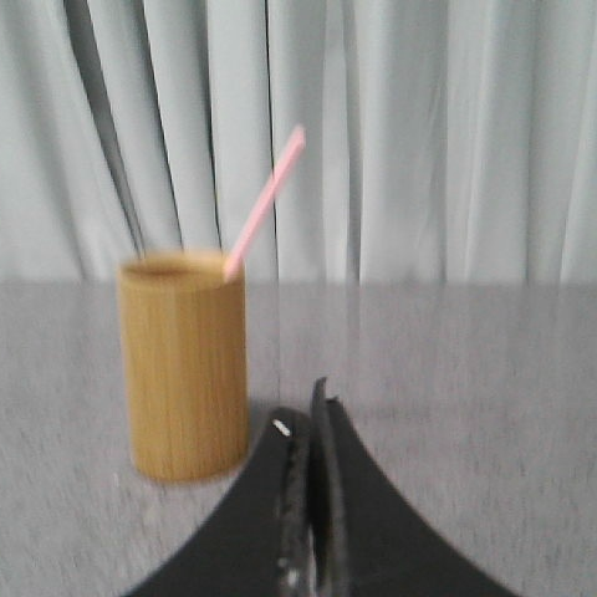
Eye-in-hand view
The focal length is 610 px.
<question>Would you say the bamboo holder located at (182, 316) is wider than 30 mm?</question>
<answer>yes</answer>
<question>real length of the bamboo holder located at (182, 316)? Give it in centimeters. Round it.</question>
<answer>I'd say 15 cm.</answer>
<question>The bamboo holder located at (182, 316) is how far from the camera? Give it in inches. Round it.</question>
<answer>Roughly 14 in from the viewpoint.</answer>
